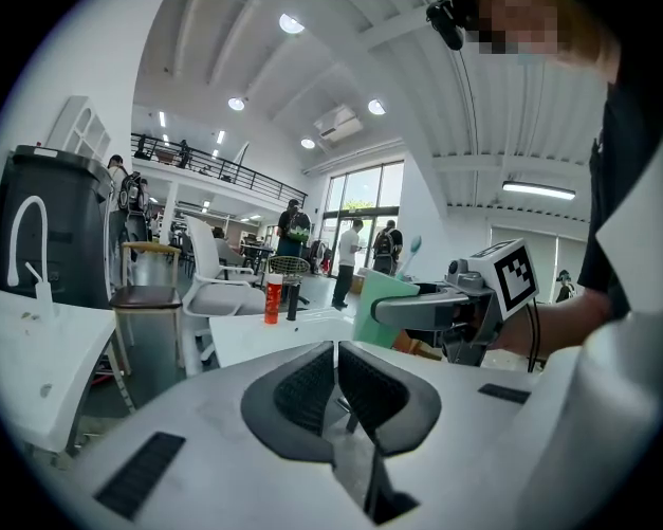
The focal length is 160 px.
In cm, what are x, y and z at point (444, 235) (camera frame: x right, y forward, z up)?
(269.8, 332.2, 70.4)

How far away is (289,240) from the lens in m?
2.17

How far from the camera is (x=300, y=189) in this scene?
6652 millimetres

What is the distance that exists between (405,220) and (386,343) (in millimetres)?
4454

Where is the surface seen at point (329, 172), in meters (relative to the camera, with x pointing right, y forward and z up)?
(-0.087, 6.037, 3.795)

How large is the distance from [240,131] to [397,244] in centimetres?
649.5

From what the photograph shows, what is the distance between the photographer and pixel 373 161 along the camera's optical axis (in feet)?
15.65

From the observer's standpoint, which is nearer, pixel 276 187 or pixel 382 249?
pixel 382 249

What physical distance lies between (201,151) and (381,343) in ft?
22.66

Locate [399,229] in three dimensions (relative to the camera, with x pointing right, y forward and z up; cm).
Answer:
(183.3, 408.4, 97.5)

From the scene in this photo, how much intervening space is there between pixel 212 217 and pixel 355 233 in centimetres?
558.7

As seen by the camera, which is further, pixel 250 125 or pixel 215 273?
pixel 250 125

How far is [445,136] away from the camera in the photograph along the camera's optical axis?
142.3 cm

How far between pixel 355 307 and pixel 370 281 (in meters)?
2.85

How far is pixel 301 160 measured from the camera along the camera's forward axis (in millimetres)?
6176

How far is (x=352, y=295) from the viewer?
3.84 metres

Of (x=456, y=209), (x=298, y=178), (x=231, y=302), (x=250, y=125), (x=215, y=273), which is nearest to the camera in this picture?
(x=231, y=302)

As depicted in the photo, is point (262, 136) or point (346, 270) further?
point (262, 136)

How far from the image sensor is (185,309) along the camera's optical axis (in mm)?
668

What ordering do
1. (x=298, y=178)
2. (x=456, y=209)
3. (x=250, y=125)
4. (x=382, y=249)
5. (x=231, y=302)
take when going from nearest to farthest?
(x=231, y=302)
(x=382, y=249)
(x=456, y=209)
(x=250, y=125)
(x=298, y=178)

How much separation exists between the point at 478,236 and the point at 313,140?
621.6cm

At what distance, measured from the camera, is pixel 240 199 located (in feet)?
16.40

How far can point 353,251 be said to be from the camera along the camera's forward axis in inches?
100.71
